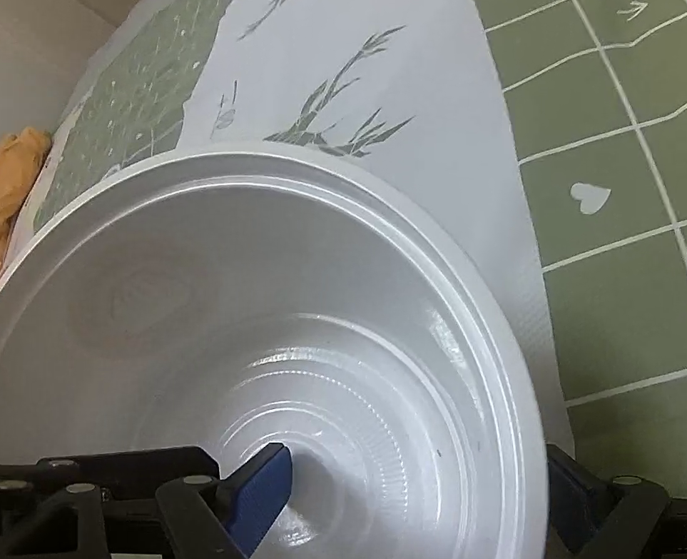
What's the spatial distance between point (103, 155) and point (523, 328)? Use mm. Roughly 676 mm.
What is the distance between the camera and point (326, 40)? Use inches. Maybe 14.2 in.
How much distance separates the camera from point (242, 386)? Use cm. It's 17.4 cm away.
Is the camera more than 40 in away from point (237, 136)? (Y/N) N
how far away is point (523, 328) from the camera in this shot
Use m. It's about 0.167 m away.
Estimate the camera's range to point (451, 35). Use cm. Estimated at 26.5 cm.
